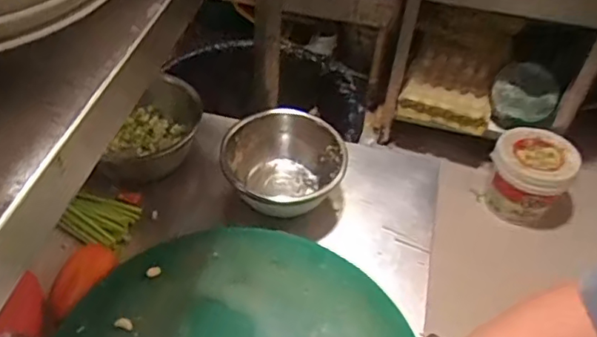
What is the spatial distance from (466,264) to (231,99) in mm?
1002

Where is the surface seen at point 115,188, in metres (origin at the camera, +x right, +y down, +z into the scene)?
(-0.256, 0.028, 0.782)

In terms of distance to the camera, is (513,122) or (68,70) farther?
(513,122)

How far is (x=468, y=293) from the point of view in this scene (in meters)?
1.951

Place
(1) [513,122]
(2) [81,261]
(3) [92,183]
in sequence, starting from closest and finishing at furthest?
(2) [81,261] < (3) [92,183] < (1) [513,122]

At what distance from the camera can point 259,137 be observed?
0.810 m

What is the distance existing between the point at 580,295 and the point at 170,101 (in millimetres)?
647

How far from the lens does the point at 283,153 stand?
827 millimetres

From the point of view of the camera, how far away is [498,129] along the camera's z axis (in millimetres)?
1678

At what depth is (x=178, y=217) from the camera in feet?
2.587

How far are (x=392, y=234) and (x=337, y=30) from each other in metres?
0.928

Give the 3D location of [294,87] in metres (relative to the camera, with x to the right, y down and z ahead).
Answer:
(-0.009, -0.178, 1.237)

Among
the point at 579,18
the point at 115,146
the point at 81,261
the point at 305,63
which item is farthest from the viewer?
the point at 579,18

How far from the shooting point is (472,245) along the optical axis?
6.223 feet

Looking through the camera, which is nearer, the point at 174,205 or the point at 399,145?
the point at 174,205

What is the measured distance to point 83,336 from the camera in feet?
2.012

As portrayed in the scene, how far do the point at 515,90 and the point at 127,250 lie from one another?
4.052 feet

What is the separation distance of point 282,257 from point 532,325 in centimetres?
36.5

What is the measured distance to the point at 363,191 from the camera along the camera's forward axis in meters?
0.837

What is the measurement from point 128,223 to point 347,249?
0.301 metres

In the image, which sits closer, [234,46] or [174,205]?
[174,205]

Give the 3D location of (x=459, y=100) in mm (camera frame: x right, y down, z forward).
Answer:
(457, -193, 1617)

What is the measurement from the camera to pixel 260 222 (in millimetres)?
803
